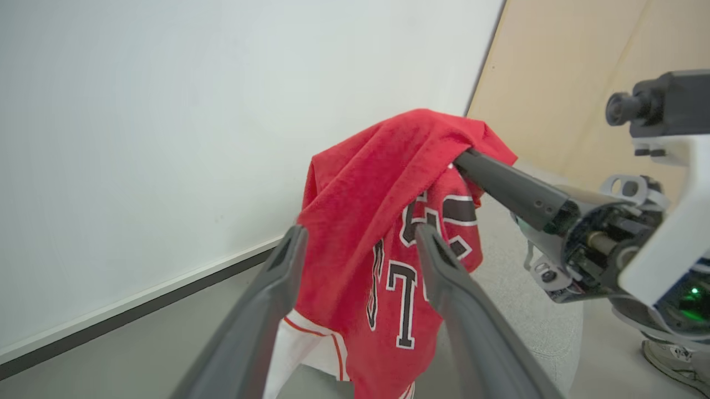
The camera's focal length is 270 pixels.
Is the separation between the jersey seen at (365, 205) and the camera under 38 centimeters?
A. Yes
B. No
A
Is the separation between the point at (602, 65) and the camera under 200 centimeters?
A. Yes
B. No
A
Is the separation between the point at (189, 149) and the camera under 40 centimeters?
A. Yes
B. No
B
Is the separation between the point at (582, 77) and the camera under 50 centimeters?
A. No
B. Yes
A
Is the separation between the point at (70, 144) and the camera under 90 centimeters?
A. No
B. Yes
B
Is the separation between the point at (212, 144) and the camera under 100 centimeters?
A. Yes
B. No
A
